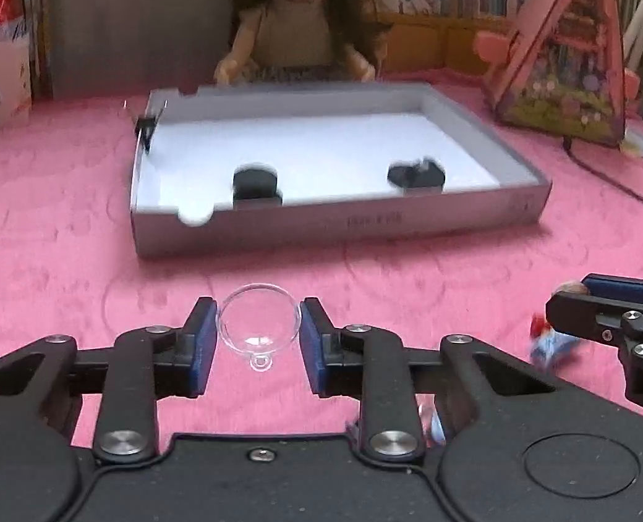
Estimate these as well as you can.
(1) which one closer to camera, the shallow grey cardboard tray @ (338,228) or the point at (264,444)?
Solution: point at (264,444)
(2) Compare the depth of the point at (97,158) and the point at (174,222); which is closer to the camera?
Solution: point at (174,222)
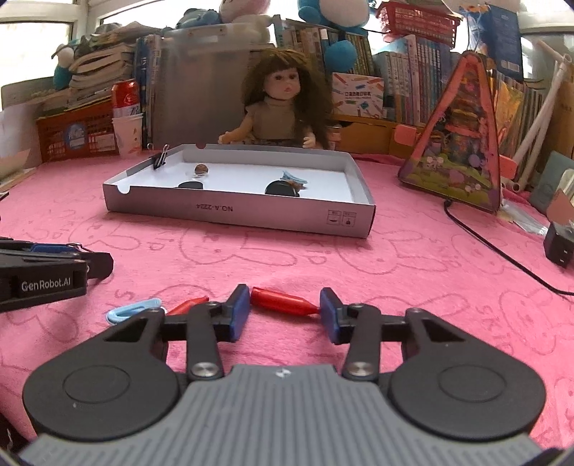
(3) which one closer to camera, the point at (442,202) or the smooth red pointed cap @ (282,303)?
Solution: smooth red pointed cap @ (282,303)
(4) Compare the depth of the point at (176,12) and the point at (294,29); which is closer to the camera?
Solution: point at (294,29)
